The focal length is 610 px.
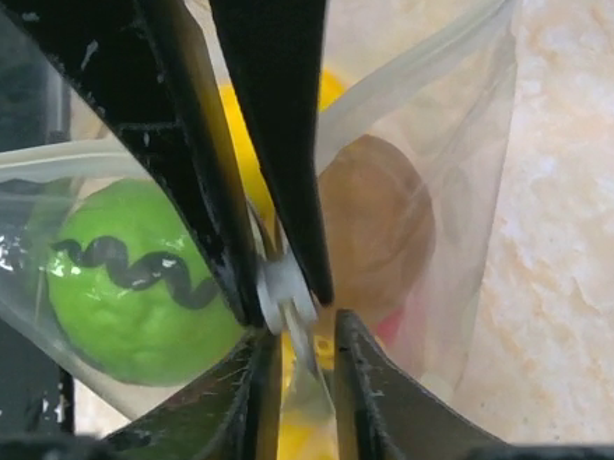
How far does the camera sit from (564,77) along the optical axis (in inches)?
17.12

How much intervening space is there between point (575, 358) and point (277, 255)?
0.288 meters

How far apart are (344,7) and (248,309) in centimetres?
37.1

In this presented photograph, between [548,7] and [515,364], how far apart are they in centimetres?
28.0

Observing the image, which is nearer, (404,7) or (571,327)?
(571,327)

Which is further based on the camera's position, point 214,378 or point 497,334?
point 497,334

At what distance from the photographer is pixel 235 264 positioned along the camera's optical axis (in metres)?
0.122

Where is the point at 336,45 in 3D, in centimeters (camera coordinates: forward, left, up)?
(43.8, -2.1, 13.3)

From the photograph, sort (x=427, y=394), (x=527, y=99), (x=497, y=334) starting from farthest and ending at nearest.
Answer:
(x=527, y=99) → (x=497, y=334) → (x=427, y=394)

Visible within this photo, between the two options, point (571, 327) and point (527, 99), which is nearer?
point (571, 327)

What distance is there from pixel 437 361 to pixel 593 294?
0.381 feet

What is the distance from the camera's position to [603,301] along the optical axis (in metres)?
0.369

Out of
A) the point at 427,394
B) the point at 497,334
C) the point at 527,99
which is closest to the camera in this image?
the point at 427,394

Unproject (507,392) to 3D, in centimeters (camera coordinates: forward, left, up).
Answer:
(34.5, -11.6, -9.4)

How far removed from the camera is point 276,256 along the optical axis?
0.429ft

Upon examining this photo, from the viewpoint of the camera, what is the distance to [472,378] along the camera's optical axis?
348mm

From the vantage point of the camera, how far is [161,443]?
0.073 metres

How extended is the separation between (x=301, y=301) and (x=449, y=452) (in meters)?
0.069

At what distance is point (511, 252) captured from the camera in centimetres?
37.9

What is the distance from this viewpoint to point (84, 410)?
1.099ft

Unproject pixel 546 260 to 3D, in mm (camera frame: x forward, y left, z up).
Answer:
(378, -152, -20)

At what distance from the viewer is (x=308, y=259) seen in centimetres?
12.1

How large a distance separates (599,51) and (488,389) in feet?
0.895
